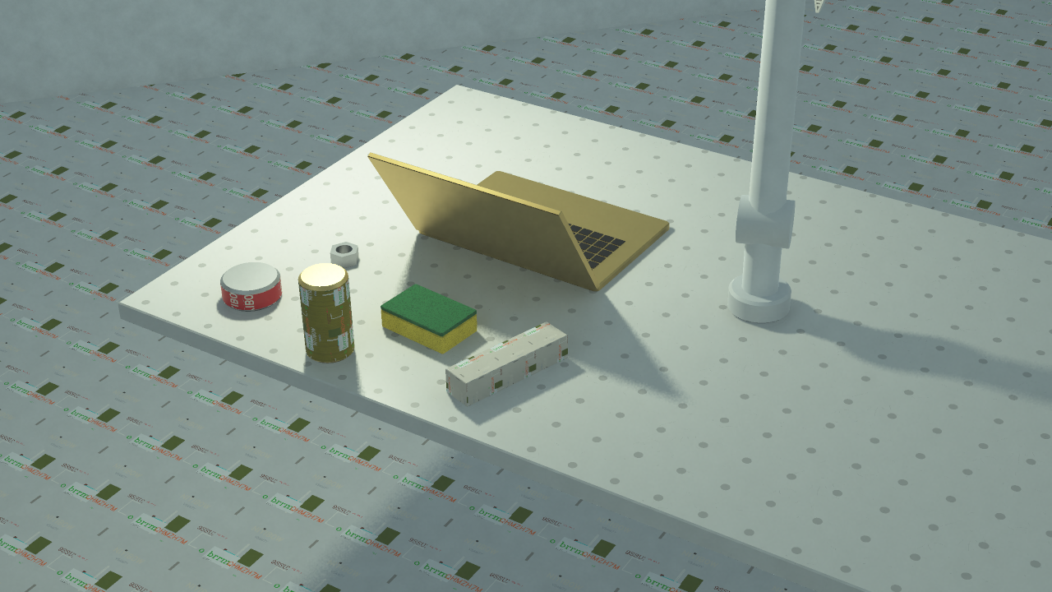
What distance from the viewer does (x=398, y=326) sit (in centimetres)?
213.4

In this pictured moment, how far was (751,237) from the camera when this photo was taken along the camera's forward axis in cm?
209.5

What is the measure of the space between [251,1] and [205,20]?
0.16m

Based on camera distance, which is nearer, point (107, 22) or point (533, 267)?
point (533, 267)

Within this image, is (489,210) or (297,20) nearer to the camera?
(489,210)

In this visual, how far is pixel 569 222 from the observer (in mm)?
2374

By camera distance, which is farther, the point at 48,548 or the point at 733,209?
the point at 48,548

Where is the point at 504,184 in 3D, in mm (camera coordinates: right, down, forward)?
(-35, -178, 2479)

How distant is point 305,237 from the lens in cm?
237.0

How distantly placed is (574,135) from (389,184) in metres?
0.49

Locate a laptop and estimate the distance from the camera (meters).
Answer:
(523,222), 2.136 meters

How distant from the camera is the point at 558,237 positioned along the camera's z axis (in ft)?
6.96

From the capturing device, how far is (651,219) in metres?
2.38

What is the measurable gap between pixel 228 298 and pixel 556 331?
476 millimetres

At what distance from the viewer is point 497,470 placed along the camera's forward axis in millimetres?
3256

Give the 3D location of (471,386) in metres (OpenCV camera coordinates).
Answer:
(-0.070, 0.115, 1.987)

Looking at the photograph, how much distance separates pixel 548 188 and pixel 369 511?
0.98m

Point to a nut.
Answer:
(344,254)

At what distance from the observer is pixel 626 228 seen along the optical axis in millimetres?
2355
